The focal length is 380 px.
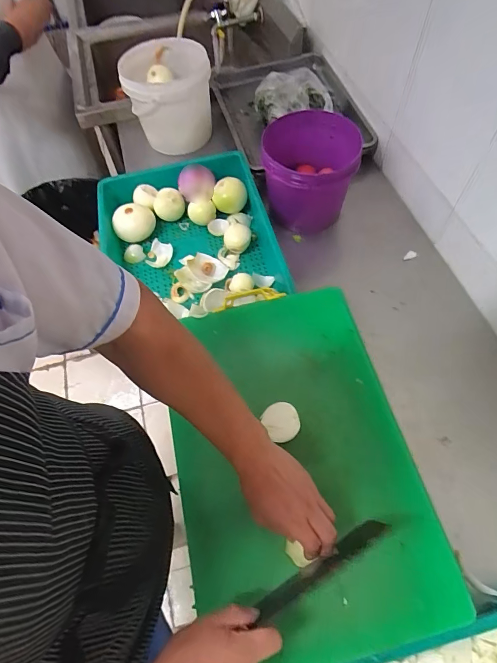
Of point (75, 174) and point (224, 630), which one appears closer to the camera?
point (224, 630)

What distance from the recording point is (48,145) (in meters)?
1.293

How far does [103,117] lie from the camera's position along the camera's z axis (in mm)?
1107

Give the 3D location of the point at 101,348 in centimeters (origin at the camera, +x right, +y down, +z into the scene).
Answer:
(-16.4, 1.9, 42.3)

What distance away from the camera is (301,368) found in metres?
0.660

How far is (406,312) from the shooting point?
0.833m

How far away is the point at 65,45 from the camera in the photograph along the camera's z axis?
1.373 m

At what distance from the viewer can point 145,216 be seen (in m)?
0.917

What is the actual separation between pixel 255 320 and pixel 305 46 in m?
0.823

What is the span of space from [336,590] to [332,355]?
343 millimetres

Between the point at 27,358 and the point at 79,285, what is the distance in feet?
0.245

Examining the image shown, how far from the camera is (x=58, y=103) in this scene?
49.54 inches

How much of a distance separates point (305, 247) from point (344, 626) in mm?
735

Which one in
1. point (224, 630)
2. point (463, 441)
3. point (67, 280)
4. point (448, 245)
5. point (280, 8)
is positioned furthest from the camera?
point (280, 8)

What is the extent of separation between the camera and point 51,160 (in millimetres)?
1317

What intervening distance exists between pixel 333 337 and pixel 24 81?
124.6 cm

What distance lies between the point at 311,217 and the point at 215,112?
0.455 metres

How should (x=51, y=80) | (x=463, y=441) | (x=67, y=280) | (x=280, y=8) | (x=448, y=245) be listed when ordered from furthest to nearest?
(x=51, y=80) > (x=280, y=8) > (x=448, y=245) > (x=463, y=441) > (x=67, y=280)

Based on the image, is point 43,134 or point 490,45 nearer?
point 490,45

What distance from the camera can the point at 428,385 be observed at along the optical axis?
2.409 ft

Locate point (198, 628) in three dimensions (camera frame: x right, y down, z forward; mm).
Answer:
(-51, 307, 394)

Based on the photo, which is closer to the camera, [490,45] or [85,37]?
[490,45]

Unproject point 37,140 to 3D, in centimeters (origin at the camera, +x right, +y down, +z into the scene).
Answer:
(-70.4, -63.9, 127.2)
